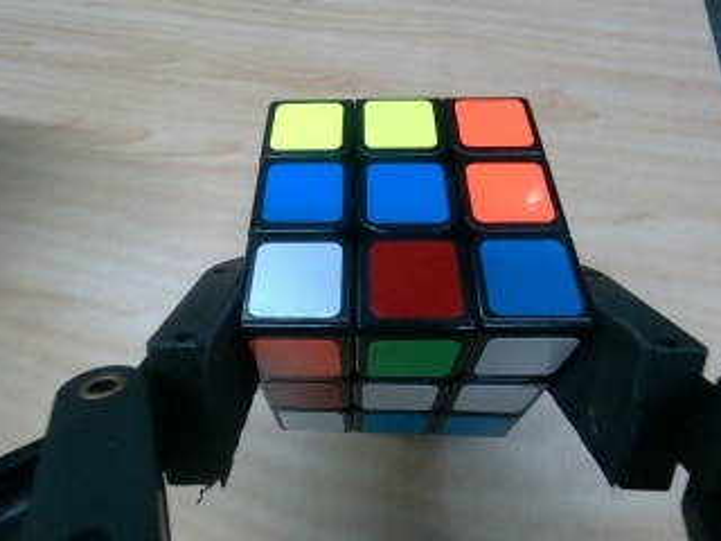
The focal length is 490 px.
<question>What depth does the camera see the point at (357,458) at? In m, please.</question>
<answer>0.151</answer>
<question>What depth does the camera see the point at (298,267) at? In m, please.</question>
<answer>0.075</answer>
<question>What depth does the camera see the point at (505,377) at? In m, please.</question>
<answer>0.082</answer>
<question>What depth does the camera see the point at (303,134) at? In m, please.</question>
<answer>0.087</answer>
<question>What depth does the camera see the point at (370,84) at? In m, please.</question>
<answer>0.259</answer>
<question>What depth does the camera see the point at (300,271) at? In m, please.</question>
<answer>0.074</answer>
